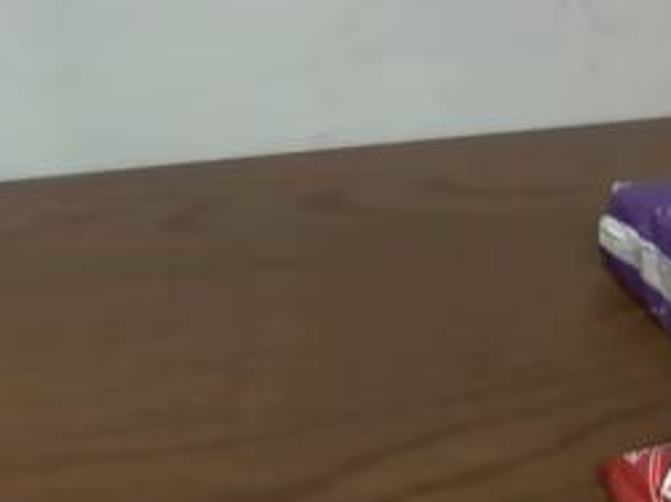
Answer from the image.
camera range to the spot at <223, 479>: 34.1 cm
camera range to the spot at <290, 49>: 58.5 cm
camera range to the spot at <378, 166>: 60.6 cm
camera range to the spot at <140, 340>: 42.6 cm
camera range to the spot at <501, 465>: 35.1 cm
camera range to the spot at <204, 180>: 59.4 cm
